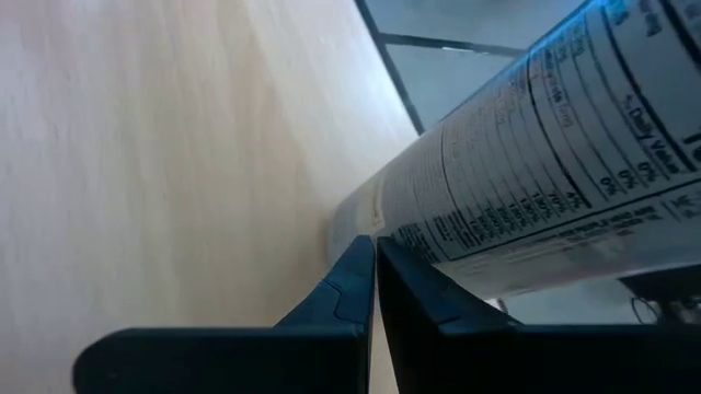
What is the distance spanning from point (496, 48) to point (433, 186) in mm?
2795

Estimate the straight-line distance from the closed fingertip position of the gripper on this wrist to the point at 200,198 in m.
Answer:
0.075

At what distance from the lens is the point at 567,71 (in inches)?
2.52

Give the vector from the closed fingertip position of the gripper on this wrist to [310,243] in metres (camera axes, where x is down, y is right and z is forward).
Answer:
(0.003, -0.026, 0.042)

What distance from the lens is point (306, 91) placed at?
0.602 feet

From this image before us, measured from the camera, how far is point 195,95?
154 millimetres

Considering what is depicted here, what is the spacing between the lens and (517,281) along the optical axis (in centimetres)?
8.9

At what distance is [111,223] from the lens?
0.395 ft

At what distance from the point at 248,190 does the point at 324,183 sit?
0.036 meters

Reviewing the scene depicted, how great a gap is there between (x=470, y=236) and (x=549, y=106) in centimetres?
3.4

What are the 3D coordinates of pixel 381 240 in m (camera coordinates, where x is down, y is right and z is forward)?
(0.013, 0.010, 0.102)

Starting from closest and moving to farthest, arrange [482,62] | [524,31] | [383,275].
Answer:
[383,275], [482,62], [524,31]

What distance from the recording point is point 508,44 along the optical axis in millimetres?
2569

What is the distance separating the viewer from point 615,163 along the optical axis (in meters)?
0.060

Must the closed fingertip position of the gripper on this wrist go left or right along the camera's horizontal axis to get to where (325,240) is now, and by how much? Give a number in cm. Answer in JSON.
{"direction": "left", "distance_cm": 2.0}

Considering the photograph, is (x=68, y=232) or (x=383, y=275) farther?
(x=68, y=232)

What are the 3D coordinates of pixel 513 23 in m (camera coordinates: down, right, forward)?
(-1.316, 1.277, 2.721)

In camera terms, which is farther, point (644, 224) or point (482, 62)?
point (482, 62)

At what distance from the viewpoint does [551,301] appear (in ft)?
5.553

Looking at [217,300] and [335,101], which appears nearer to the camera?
[217,300]

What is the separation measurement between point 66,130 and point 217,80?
0.062 meters

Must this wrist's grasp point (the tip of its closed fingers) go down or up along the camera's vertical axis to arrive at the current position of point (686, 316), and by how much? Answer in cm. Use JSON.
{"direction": "down", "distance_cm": 71.2}

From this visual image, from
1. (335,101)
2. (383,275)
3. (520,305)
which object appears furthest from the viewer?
(520,305)

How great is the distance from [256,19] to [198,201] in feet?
0.359

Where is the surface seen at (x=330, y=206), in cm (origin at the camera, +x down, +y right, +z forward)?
(0.6, -0.8, 16.3)

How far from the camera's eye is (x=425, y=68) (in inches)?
78.67

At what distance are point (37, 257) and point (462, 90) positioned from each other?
2.205 m
